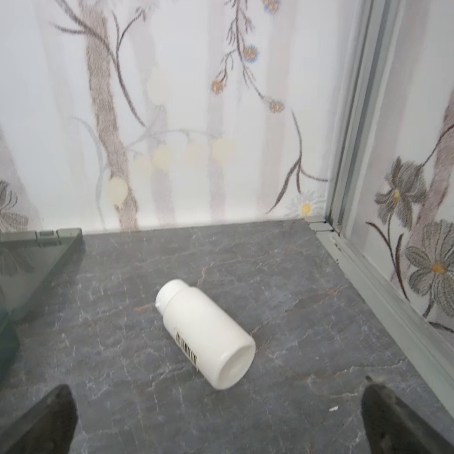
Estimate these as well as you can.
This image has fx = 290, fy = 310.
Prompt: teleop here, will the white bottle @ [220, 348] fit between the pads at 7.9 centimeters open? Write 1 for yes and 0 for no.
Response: 1

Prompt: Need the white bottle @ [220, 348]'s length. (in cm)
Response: 11.0

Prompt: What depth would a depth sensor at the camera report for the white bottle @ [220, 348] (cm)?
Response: 23.4

